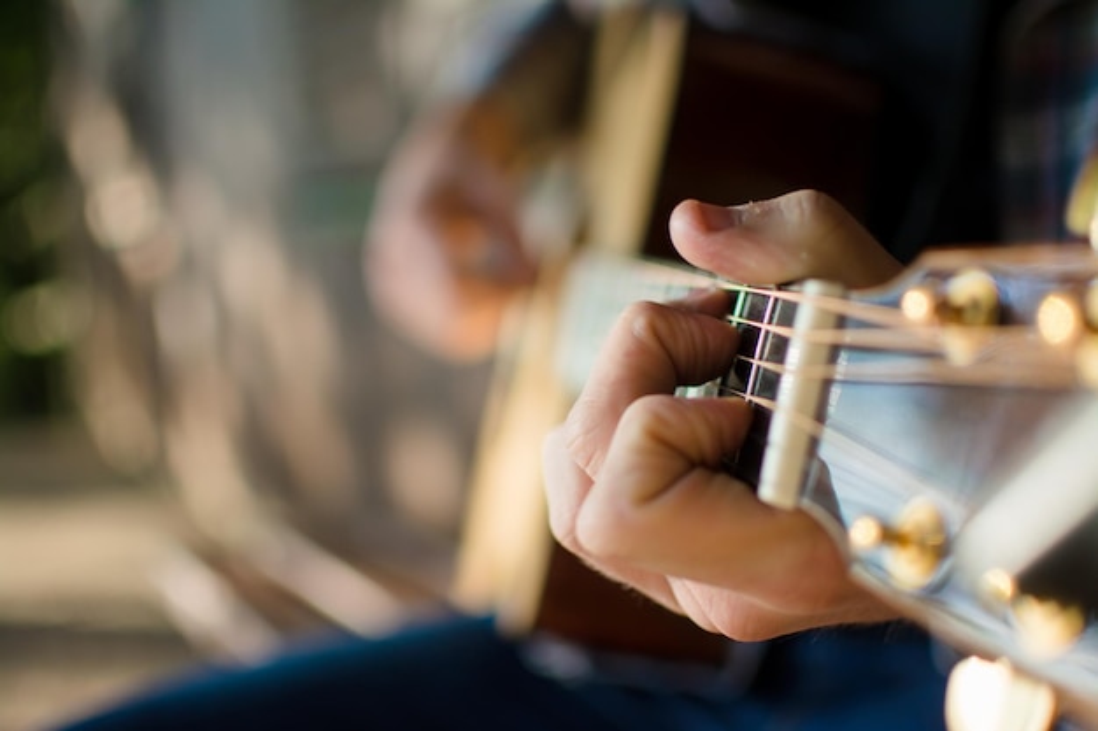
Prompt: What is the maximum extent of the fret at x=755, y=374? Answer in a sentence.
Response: I'd put the fret at x=755, y=374 at 1.6 inches.

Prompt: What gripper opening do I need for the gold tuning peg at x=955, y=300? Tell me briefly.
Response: About 0.4 inches across.

